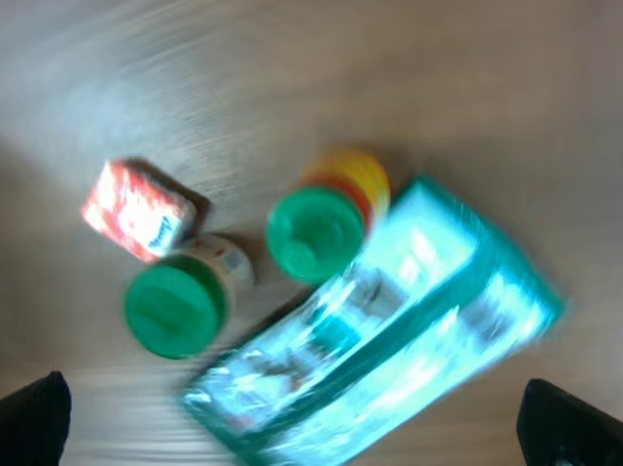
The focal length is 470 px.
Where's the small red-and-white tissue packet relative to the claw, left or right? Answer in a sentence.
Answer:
Relative to the end effector, the small red-and-white tissue packet falls on the left.
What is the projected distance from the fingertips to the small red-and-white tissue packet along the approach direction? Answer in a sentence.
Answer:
The along-axis distance from the fingertips to the small red-and-white tissue packet works out to 0.252 m.
